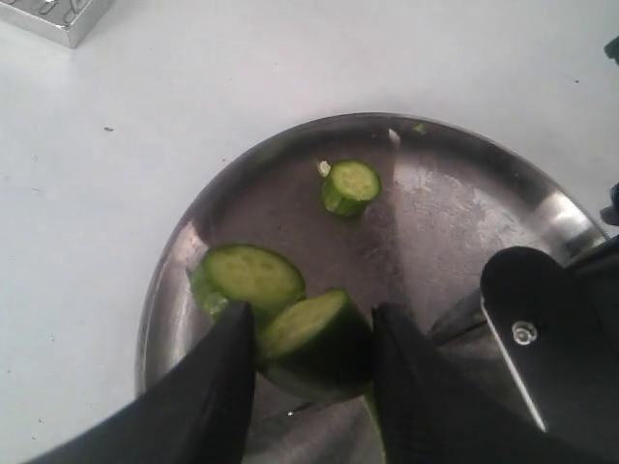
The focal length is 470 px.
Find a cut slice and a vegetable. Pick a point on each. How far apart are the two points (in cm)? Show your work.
Cut slice: at (314, 348), depth ≈ 10.6 cm
Vegetable: at (351, 186), depth ≈ 25.5 cm
Gap in the image plane ≈ 4.9 cm
Depth gap = 25.5 - 10.6 = 14.9 cm
Straight-line distance = √(gap in the image plane² + depth gap²) = √(4.9² + 14.9²) = 15.7 cm
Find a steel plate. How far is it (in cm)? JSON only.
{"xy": [460, 198], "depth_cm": 28.2}
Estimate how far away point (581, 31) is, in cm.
39.1
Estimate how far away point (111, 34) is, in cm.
28.8
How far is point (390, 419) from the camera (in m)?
0.070
